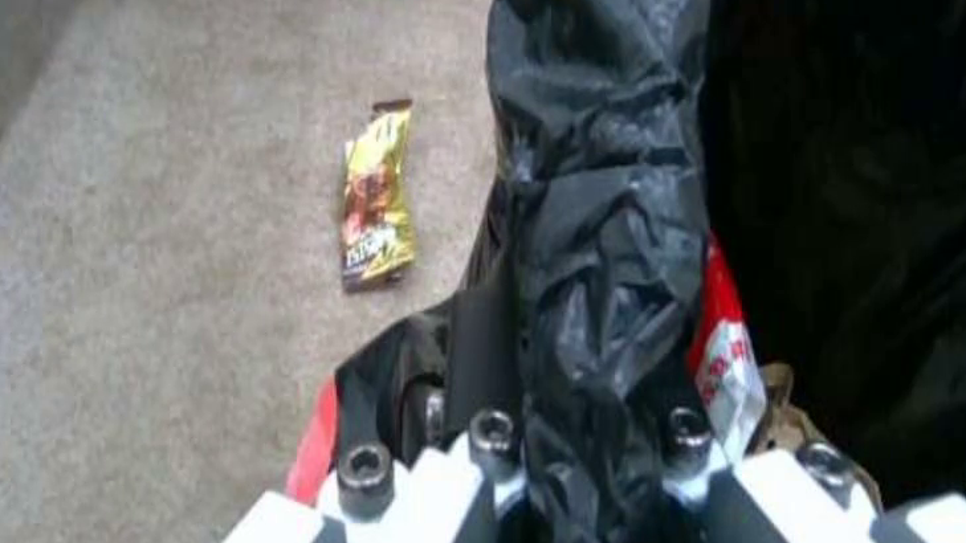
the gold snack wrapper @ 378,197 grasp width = 7 cm
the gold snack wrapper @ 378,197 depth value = 68 cm
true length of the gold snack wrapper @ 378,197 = 18 cm
